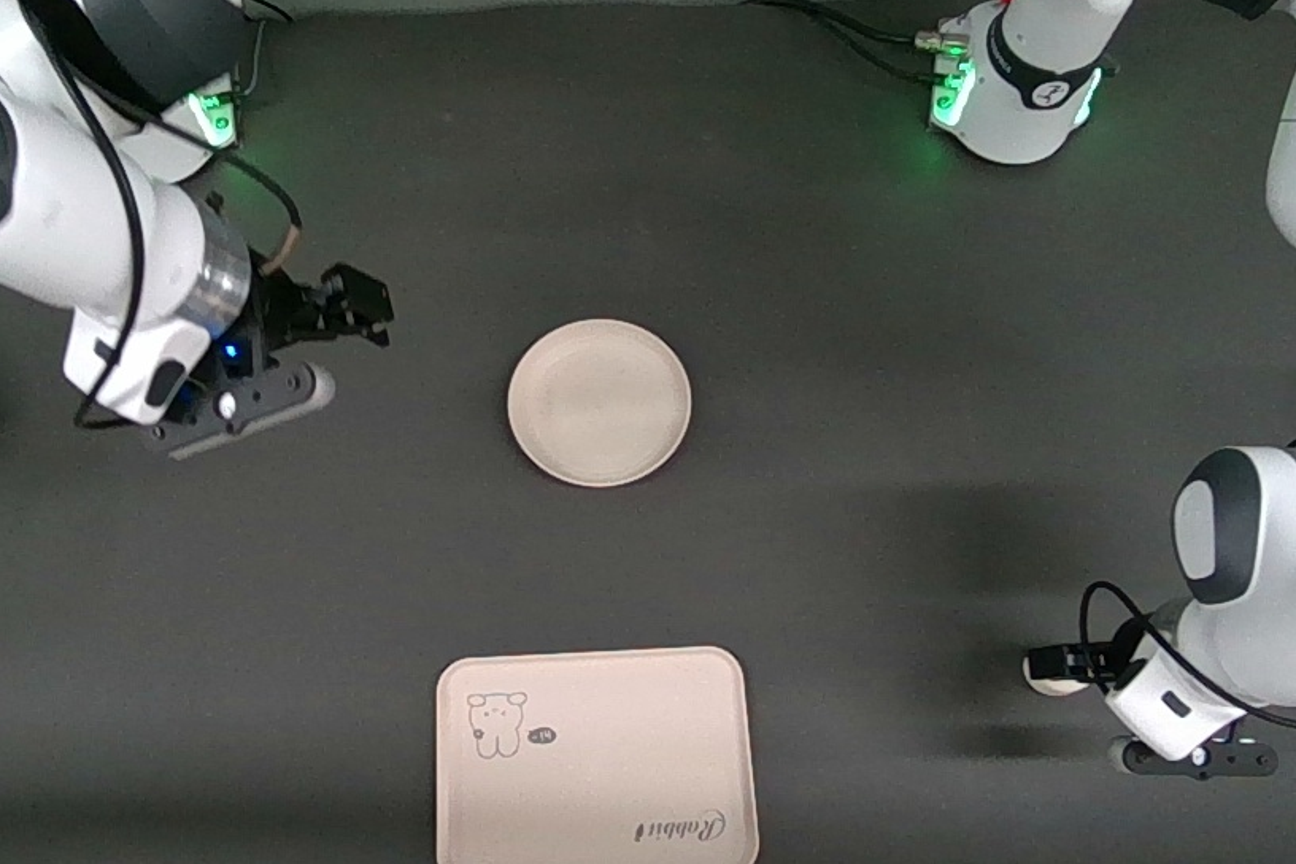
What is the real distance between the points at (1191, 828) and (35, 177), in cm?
106.3
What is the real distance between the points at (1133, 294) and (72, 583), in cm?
119.9
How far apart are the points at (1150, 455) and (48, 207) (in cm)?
106.2
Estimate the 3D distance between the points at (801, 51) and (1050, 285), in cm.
42.2
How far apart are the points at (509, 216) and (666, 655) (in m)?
0.54
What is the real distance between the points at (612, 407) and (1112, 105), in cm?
71.6
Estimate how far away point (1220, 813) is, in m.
0.96
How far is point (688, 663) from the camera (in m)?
1.03
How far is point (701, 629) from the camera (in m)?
1.05
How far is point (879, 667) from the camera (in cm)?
102.7
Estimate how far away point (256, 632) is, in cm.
106.7
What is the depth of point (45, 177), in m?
0.46
